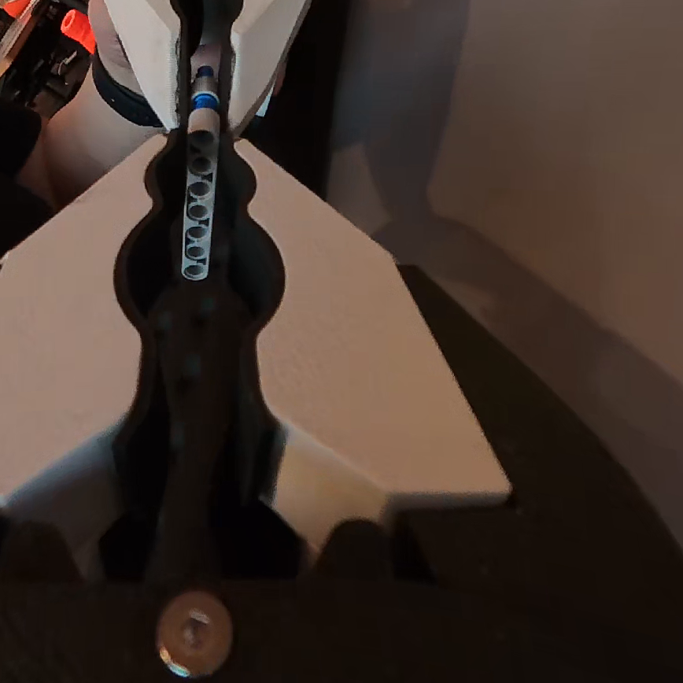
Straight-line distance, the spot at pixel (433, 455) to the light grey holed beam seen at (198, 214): nine centimetres.
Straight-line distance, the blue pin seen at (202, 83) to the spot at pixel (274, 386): ten centimetres.
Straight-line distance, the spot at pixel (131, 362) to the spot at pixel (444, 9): twenty centimetres.
